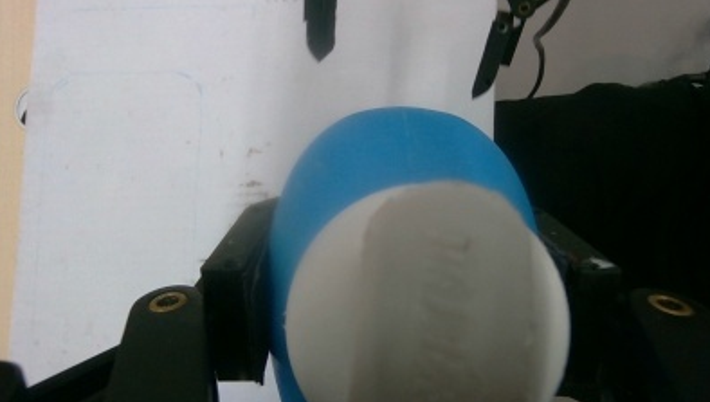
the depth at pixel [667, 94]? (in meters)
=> 0.457 m
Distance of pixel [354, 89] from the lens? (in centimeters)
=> 40.3 cm
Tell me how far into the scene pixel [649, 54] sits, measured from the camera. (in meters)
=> 0.993 m
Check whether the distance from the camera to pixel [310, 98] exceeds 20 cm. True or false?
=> true
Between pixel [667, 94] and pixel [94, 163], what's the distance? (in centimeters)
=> 65.6 cm
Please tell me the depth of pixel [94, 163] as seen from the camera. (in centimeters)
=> 42.0 cm
